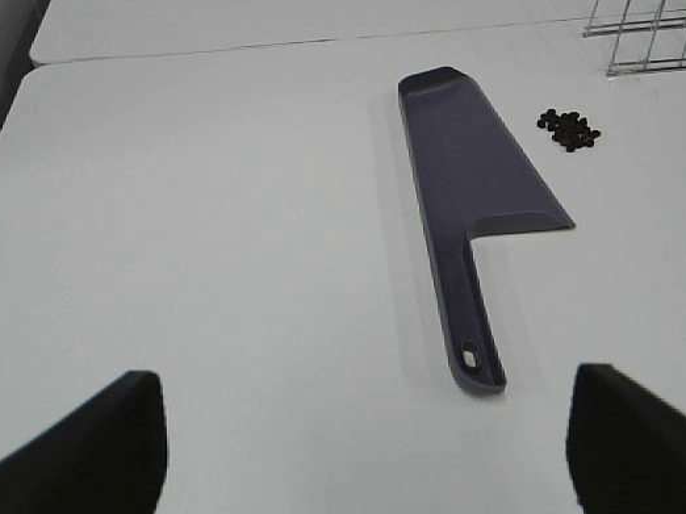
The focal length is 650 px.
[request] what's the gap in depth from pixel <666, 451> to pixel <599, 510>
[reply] ~0.021 m
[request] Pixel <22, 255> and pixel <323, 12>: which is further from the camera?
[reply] pixel <323, 12>
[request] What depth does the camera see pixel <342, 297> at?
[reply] ~0.464 m
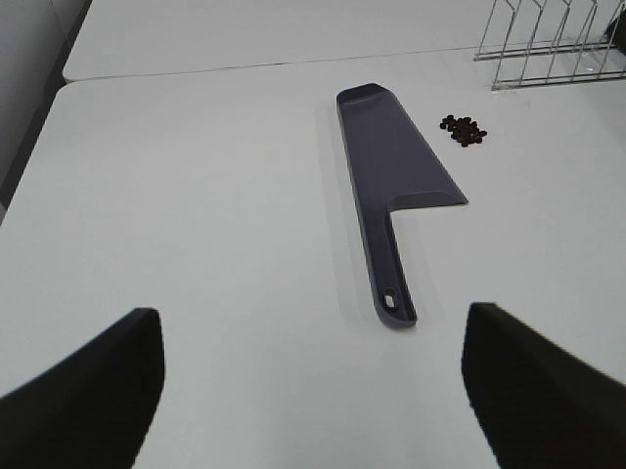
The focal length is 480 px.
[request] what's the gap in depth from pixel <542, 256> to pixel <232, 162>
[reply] ~0.109 m
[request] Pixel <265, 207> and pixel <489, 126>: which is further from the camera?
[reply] pixel <489, 126>
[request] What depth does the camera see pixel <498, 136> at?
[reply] ~0.577 m
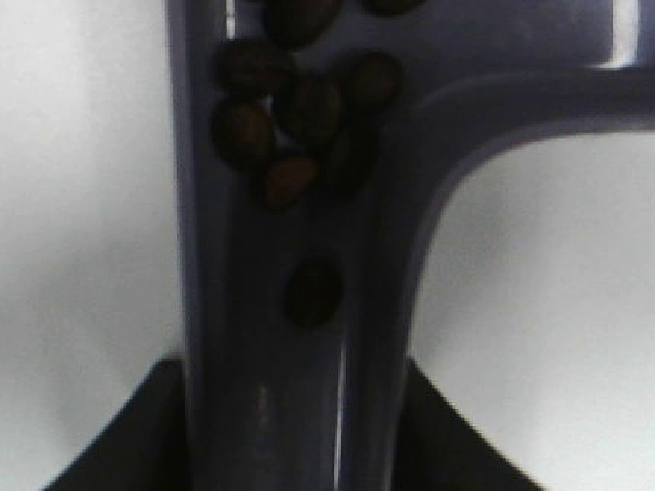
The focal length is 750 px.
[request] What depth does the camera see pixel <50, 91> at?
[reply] ~0.107 m
